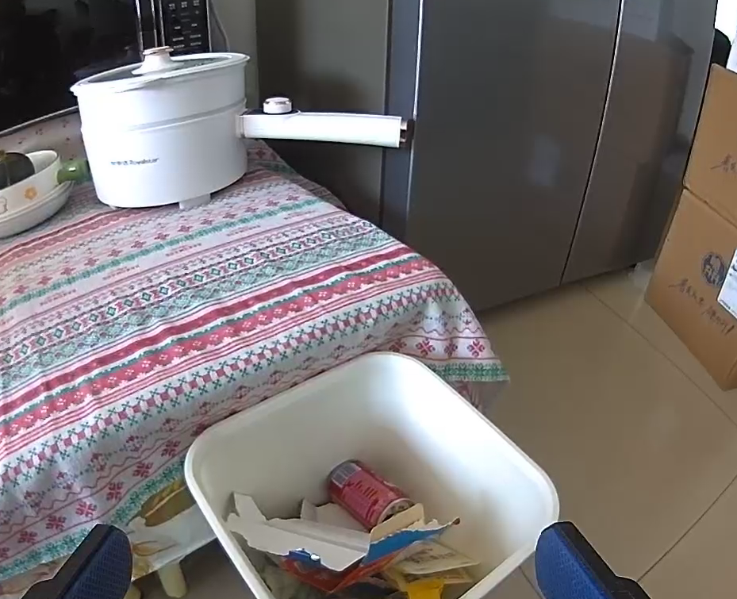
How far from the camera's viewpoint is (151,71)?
52.5 centimetres

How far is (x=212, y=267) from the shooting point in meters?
0.457

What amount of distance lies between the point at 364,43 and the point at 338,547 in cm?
62.9

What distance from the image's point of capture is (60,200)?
56.4cm

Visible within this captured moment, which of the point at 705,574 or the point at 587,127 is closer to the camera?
the point at 705,574

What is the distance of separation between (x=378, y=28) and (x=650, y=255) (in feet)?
3.097

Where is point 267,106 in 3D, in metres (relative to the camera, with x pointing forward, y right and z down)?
(0.569, -0.120, -0.245)

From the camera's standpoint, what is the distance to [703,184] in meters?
0.841

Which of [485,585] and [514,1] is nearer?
[485,585]

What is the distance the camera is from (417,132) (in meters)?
0.600

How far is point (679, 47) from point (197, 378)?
3.556 feet

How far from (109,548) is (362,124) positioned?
0.552 m

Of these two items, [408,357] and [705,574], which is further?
[705,574]

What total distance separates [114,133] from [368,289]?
1.172ft

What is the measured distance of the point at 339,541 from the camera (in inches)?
13.51

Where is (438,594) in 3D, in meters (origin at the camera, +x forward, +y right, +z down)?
(0.371, 0.066, 0.256)

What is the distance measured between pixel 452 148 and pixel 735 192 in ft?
2.061

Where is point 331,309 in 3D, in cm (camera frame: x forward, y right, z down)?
(40.2, -3.1, 0.8)

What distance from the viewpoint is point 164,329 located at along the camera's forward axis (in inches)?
14.67

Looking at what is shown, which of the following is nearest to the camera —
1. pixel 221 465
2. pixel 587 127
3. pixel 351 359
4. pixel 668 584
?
pixel 221 465

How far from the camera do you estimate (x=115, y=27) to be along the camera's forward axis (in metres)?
0.601

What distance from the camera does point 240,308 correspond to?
1.320 ft

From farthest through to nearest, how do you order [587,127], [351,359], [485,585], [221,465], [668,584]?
[587,127]
[668,584]
[351,359]
[221,465]
[485,585]
